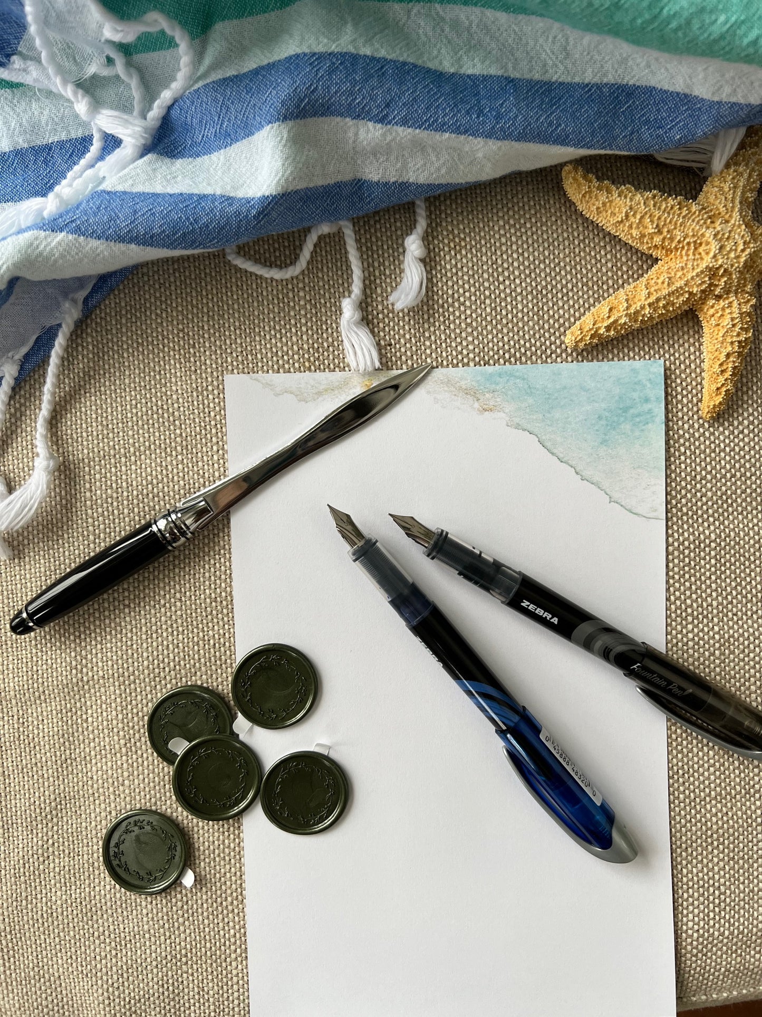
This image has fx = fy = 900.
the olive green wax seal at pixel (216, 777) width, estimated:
2.8 cm
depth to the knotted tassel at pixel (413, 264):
28.6 cm
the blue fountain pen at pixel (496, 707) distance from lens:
28.3 cm
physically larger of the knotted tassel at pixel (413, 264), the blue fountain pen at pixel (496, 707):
the blue fountain pen
